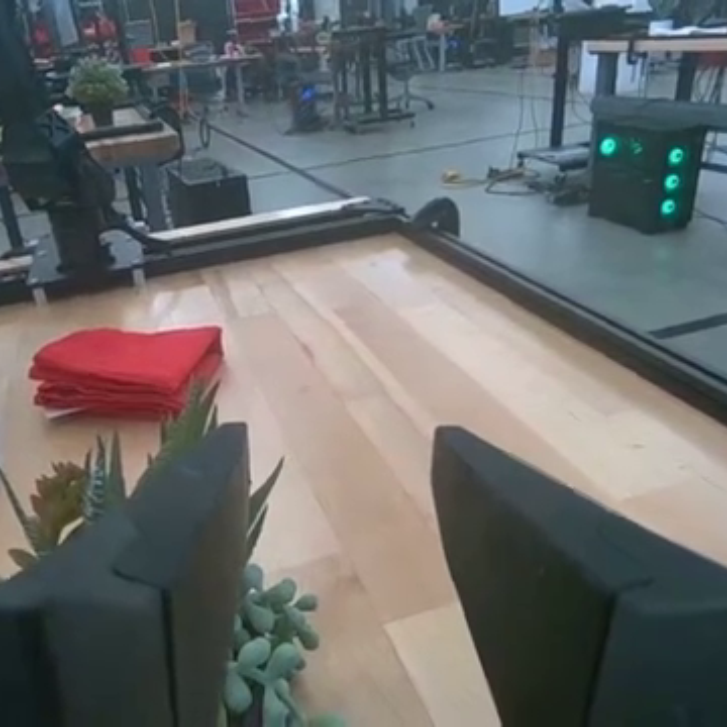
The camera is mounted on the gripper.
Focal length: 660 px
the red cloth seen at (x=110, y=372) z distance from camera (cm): 47
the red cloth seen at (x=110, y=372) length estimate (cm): 14
